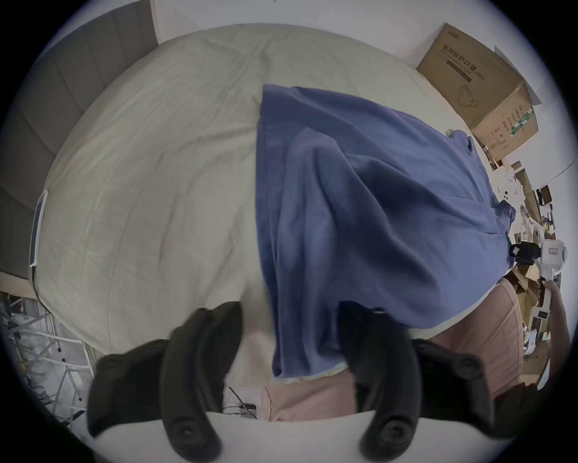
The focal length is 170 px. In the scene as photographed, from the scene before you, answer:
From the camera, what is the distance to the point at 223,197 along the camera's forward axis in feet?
0.444

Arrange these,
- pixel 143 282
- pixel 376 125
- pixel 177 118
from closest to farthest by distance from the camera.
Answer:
pixel 143 282 < pixel 177 118 < pixel 376 125

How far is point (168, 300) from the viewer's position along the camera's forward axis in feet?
0.354

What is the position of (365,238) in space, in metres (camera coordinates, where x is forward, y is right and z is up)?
(0.159, 0.076, -0.006)

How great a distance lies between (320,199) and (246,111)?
0.440ft

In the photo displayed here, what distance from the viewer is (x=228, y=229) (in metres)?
0.130

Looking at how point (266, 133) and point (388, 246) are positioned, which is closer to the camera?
point (388, 246)

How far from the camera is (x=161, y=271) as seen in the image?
4.44 inches

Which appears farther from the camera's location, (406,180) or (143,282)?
(406,180)

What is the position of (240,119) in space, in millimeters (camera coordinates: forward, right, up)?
(157, -54, 124)

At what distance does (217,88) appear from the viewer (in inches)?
6.76

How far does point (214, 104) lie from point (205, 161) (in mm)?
96

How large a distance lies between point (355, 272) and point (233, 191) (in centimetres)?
13.4

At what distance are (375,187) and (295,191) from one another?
0.092 meters

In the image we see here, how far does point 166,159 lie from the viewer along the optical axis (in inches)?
5.34

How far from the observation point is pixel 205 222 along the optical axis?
128mm

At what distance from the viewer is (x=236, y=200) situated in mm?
136

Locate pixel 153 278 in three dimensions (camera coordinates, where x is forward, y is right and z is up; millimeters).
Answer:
(109, -112, -38)

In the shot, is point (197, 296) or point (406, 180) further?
point (406, 180)

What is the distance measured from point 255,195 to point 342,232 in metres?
0.091

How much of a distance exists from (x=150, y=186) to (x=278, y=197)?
0.128 meters

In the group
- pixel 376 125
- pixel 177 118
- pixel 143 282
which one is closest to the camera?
pixel 143 282

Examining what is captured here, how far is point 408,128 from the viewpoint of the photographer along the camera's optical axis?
0.619 ft
